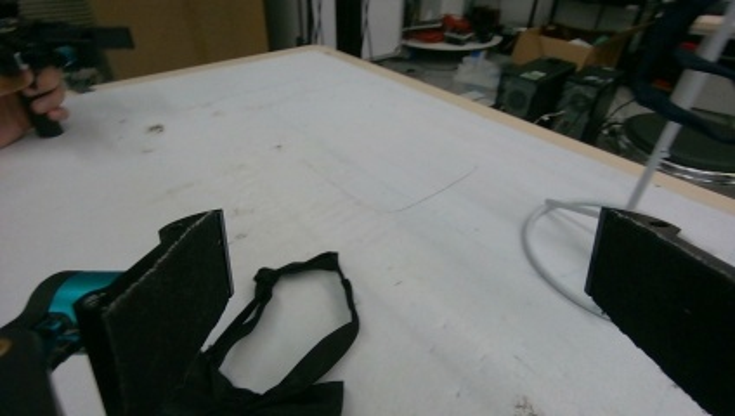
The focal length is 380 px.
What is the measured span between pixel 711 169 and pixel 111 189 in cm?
118.1

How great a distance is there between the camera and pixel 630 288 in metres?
0.081

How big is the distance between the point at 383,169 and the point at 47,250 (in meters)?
0.281

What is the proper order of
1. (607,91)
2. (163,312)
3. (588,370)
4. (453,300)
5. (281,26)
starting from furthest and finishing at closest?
(281,26) > (607,91) > (453,300) > (588,370) > (163,312)

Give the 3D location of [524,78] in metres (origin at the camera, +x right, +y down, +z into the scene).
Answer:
(0.641, -0.525, 1.533)

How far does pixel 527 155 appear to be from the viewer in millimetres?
407

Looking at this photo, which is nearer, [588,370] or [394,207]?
[588,370]

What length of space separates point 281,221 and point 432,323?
14.7 cm

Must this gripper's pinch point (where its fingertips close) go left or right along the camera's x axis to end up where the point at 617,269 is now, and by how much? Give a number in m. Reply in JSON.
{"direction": "right", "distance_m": 0.047}

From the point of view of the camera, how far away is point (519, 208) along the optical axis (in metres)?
0.329

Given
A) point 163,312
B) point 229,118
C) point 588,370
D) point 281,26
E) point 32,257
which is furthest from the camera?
point 281,26

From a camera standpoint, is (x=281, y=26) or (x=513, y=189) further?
(x=281, y=26)

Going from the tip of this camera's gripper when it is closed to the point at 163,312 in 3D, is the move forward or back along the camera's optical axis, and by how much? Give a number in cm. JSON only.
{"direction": "back", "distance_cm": 4.7}

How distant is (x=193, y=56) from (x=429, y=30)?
1.732 m

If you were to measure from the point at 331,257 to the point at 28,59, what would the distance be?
340 mm

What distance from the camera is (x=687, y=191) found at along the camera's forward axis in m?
0.358

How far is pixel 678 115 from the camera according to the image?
167 millimetres

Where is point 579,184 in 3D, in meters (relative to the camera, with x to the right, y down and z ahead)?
(0.206, -0.022, 0.363)

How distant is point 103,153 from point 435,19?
2.929 metres

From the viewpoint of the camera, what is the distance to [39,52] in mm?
342

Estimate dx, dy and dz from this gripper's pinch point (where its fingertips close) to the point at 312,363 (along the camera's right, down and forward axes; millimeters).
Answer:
(-37, 74, 82)

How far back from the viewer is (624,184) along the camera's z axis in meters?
0.364

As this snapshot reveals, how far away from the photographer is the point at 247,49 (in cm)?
193.6

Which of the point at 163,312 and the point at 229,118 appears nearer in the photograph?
the point at 163,312

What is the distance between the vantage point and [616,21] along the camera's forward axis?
97.77 inches

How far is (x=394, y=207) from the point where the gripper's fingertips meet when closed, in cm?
21.6

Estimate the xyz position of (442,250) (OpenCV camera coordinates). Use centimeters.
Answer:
(5.7, 3.3, 28.5)
